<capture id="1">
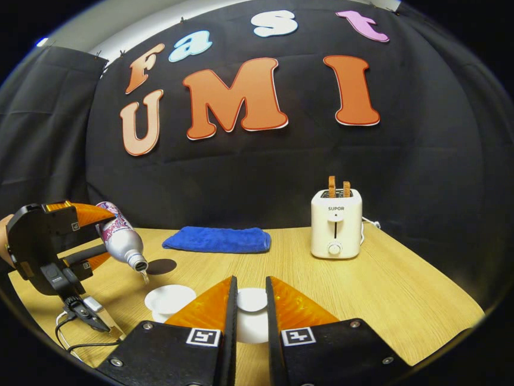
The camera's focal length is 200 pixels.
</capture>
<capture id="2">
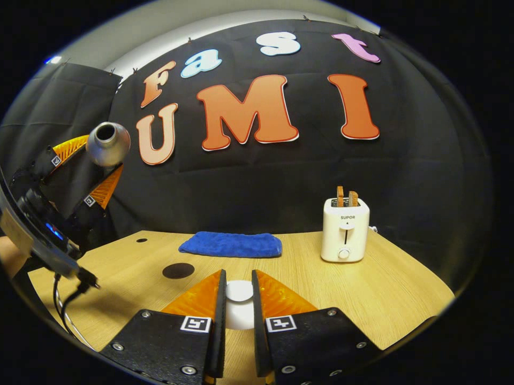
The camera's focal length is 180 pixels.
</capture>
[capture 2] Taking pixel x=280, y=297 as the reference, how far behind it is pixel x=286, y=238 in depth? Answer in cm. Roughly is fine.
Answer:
49
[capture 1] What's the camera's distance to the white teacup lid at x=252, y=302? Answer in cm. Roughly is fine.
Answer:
11
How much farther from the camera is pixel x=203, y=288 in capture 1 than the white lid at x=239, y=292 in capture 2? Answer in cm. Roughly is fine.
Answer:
21
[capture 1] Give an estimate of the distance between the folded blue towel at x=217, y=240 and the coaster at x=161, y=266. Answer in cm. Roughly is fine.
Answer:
19
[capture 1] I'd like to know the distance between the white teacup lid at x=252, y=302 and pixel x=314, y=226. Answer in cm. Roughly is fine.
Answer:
32
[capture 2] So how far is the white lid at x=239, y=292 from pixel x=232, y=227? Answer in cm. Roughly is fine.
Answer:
56
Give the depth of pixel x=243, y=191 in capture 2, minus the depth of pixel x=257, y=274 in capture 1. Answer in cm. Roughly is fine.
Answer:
24
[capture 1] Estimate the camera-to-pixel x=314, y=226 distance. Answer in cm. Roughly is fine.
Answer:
41
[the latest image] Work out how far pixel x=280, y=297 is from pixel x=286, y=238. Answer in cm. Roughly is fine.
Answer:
51
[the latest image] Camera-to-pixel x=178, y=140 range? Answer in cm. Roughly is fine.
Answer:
64
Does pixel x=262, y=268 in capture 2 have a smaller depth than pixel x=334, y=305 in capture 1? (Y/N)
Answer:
N
